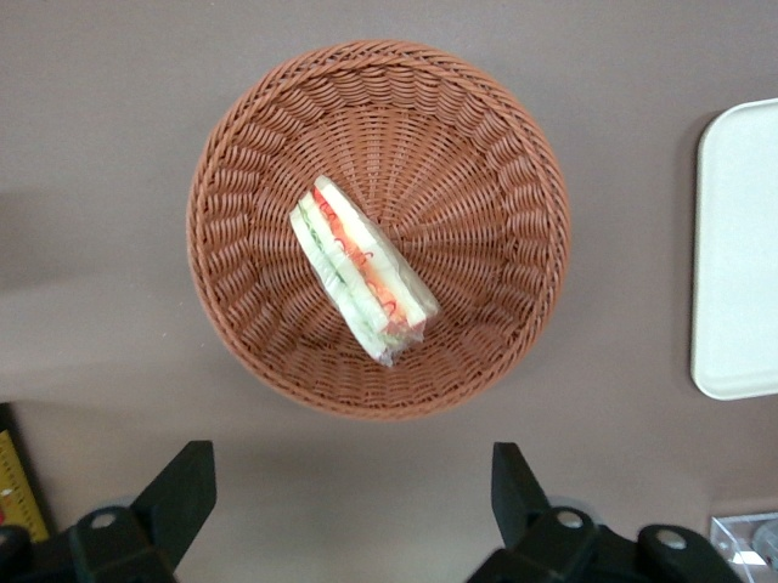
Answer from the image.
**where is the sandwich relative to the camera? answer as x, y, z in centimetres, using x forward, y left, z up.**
(32.7, 2.0, 1.8)

